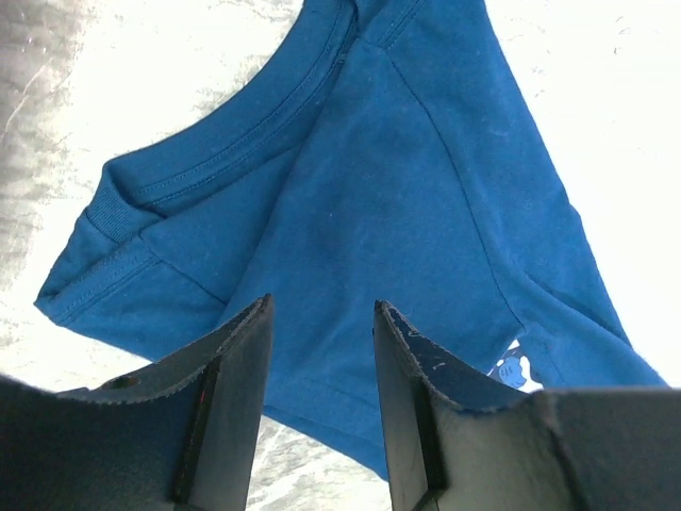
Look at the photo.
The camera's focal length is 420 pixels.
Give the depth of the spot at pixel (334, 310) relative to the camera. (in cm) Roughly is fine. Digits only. 25
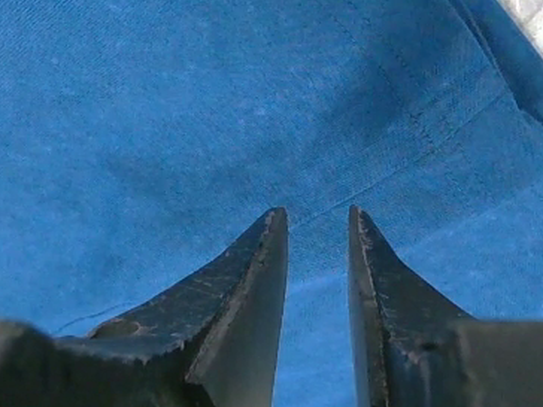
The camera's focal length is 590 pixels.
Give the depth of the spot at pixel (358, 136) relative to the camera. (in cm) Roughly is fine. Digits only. 17
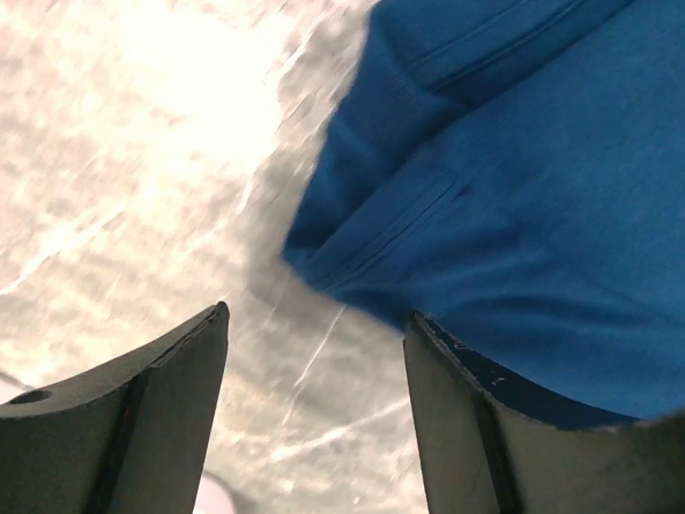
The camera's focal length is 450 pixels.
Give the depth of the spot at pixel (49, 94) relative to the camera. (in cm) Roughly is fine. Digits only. 14
